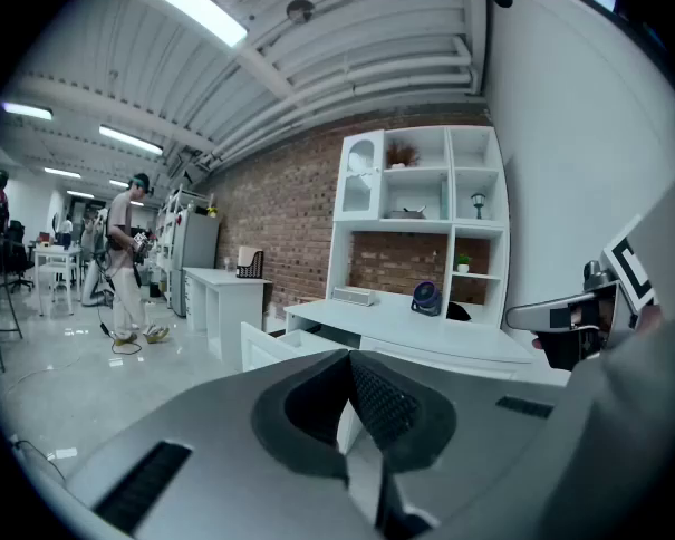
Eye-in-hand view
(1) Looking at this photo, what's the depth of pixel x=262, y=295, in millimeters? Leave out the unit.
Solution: 1621
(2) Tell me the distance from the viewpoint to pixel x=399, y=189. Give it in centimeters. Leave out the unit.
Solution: 109.4
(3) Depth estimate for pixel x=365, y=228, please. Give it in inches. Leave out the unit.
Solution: 45.1
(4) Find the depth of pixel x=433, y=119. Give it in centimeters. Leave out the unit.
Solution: 102.7
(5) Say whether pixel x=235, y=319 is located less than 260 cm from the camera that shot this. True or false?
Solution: True.
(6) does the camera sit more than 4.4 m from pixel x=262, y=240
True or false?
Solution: False.
